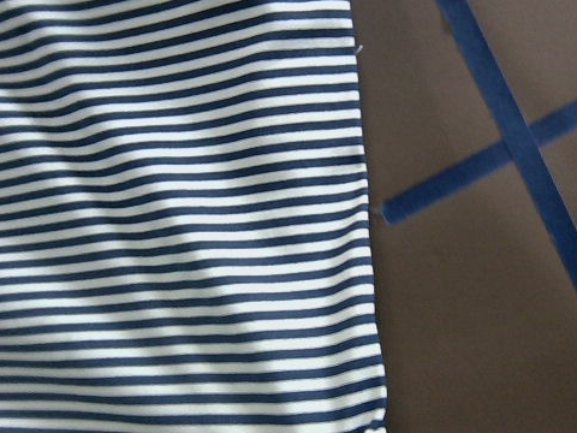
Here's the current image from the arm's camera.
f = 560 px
The photo places the striped cloth at pixel (148,245) at a depth of 9 in.
The striped cloth at pixel (148,245) and the spot at (84,1) sit about 4 in from each other.
From the look of it, the spot at (555,193) is 8 in from the camera.
The camera's distance to the spot at (317,16) comes out to 8 in.
